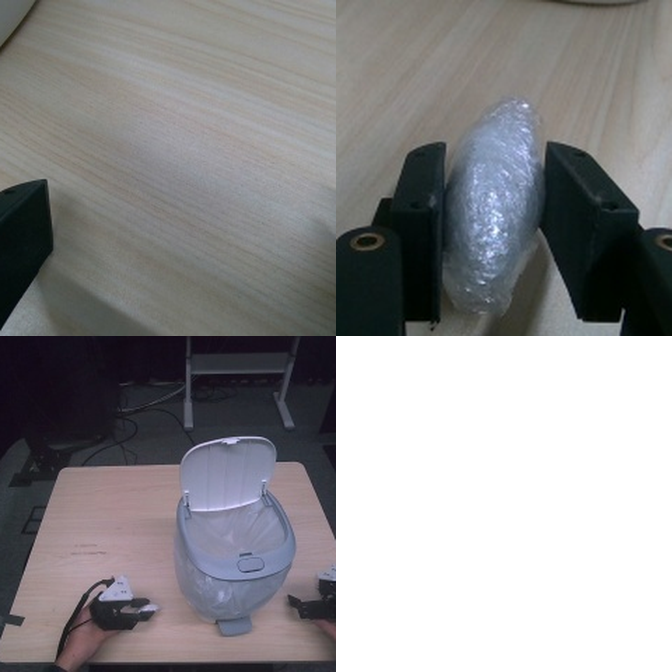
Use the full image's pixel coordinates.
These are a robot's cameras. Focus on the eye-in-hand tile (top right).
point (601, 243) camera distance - 7.6 centimeters
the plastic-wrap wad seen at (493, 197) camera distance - 8.5 centimeters
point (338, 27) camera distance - 14.1 centimeters
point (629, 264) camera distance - 7.7 centimeters
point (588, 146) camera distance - 13.5 centimeters
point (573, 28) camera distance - 16.1 centimeters
